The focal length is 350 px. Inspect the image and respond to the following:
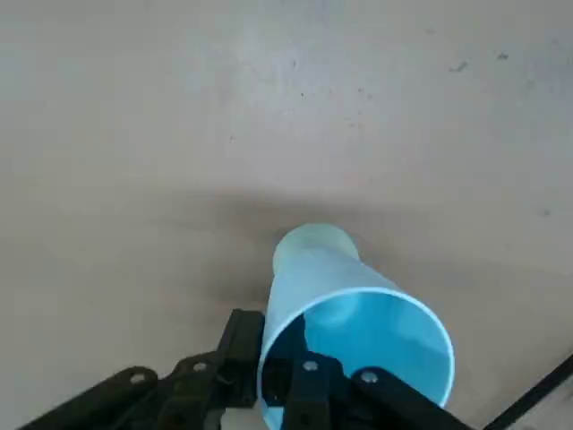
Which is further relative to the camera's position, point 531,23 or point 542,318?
point 542,318

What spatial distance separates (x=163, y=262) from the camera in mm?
303

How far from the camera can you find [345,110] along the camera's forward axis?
279 mm

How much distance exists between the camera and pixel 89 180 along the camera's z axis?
0.944ft

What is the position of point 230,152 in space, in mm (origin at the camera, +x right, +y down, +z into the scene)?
(-48, -54, 285)

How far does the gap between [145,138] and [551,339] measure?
16.01 inches

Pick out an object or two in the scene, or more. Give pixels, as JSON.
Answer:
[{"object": "blue cup", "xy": [359, 328]}, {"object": "green cup", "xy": [312, 243]}]

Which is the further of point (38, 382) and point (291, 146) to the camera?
point (38, 382)

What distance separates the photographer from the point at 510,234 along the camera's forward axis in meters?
0.30

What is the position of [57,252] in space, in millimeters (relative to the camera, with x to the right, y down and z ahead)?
(-202, 29, 300)

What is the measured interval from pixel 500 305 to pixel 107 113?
0.38 meters

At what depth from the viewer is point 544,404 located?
1.087 ft

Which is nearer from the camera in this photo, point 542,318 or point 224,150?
point 224,150

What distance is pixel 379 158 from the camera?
0.29 meters

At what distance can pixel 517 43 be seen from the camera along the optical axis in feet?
0.89

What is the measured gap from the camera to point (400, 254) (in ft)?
1.00

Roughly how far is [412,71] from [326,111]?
7.5 cm

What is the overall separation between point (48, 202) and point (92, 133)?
0.07 m
